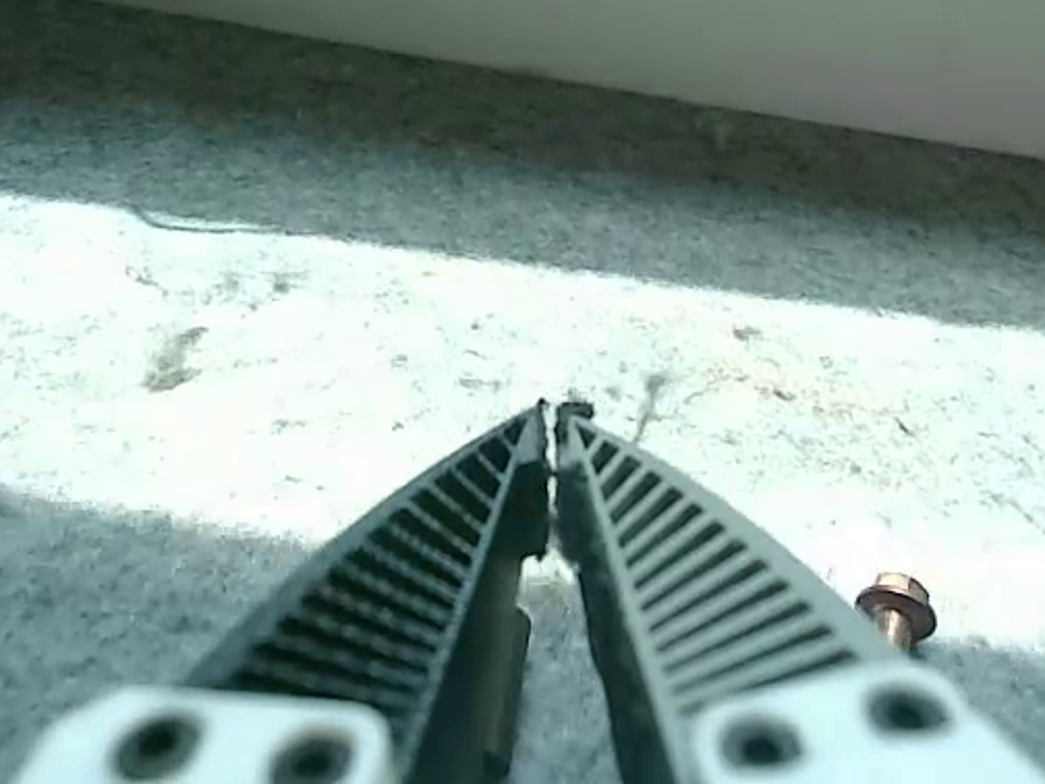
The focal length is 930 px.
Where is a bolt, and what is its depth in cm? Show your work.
Location: (896, 602)
Edges: (875, 580), (927, 636)
Apparent span = √((927 - 875)² + (636 - 580)²) = 76 px
Real span ≈ 1.9 cm
Distance from the camera = focal length × real span / apparent span = 930 × 1.9 / 76 = 23.2 cm
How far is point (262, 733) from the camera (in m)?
0.07
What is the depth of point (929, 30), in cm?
45.8
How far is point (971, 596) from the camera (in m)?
0.27
